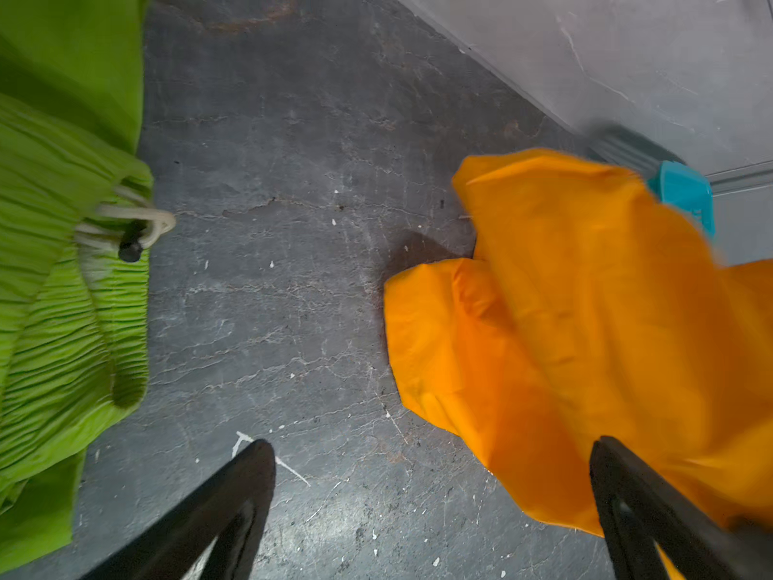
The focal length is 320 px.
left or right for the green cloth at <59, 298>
left
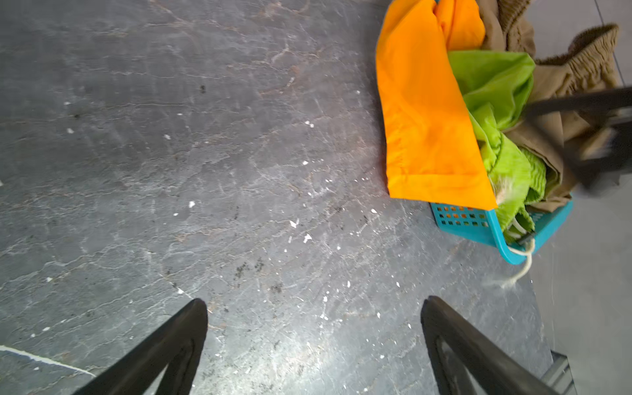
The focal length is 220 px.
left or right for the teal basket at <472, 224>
right
